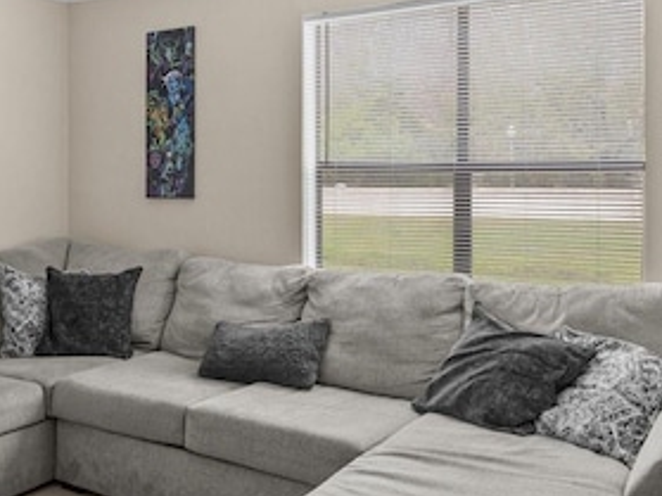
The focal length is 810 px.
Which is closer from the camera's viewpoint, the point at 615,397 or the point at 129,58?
the point at 615,397

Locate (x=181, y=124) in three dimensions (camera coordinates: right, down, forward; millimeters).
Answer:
(-871, -716, 4553)

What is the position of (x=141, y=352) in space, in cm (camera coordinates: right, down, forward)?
(-100, 54, 414)

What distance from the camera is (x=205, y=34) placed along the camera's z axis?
4.46 m

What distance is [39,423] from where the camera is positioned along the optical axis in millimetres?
3529

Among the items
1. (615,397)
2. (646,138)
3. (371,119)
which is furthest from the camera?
(371,119)

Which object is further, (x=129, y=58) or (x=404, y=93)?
(x=129, y=58)

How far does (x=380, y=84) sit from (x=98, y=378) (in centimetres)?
196

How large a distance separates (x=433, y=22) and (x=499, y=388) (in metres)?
1.80

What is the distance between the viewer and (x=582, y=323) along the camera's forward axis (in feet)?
10.5

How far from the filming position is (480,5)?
373 cm

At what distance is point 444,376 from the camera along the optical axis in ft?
10.5

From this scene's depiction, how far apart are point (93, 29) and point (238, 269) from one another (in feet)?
6.39

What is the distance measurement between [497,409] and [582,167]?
1226 millimetres

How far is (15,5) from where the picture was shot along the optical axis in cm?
461

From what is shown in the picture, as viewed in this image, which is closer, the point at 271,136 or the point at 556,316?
the point at 556,316

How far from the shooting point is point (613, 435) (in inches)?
107

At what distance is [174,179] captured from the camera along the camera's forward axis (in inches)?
180

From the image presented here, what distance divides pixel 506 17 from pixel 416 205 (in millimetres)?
945

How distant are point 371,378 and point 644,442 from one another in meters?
1.14

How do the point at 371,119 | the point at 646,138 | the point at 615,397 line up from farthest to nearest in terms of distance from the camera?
the point at 371,119, the point at 646,138, the point at 615,397

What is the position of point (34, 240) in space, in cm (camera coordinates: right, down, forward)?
(-184, -4, 479)

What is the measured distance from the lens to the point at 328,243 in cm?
423
